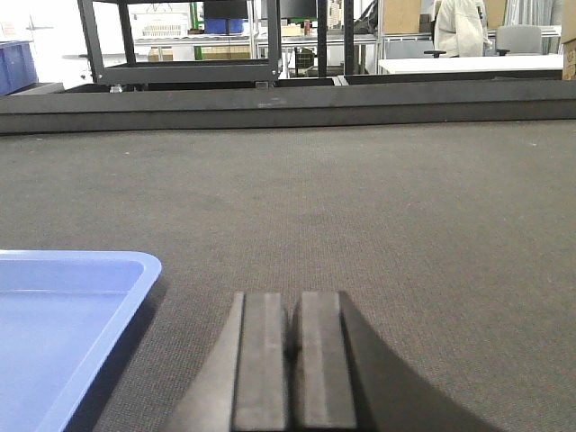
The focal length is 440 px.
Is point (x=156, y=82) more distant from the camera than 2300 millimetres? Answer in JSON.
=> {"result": false}
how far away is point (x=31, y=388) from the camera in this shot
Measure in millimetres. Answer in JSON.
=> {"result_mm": 296}
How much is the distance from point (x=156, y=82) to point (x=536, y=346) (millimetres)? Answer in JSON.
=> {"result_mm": 1380}
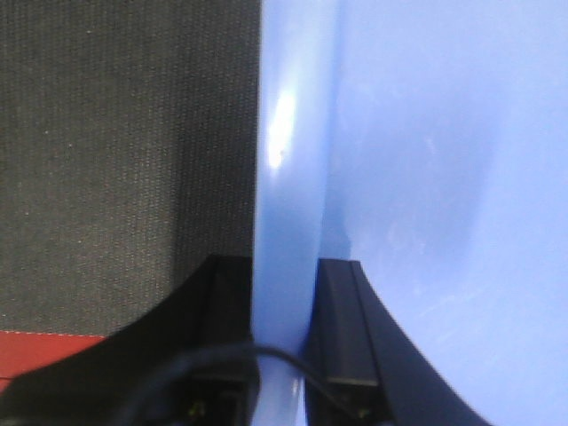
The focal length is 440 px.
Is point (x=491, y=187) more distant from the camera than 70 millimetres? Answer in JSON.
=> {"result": true}
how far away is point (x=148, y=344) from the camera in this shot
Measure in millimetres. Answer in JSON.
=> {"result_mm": 71}
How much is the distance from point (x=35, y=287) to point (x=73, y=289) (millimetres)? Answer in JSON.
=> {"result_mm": 15}
